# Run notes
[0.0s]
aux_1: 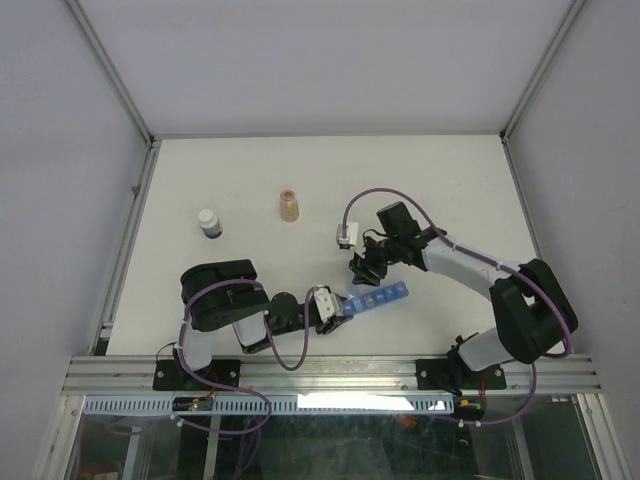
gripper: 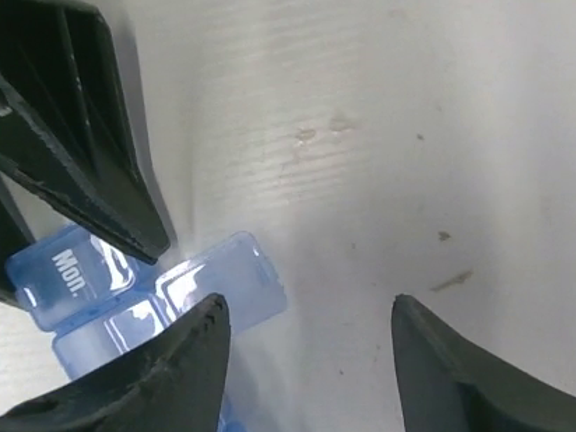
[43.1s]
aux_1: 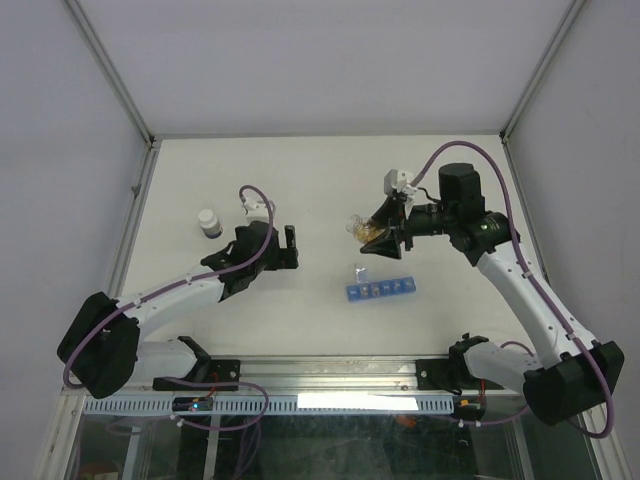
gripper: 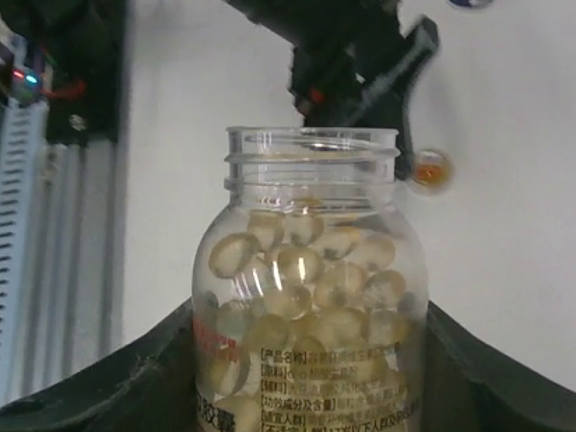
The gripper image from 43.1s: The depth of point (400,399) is 0.10 meters.
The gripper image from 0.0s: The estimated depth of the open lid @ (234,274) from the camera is 0.19 meters.
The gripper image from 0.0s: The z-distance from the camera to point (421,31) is 0.19 meters.
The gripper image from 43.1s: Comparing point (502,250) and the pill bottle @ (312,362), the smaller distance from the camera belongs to the pill bottle @ (312,362).
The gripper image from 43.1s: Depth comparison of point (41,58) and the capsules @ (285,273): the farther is point (41,58).
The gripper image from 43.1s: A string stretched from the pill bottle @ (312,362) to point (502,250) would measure 0.36 meters.
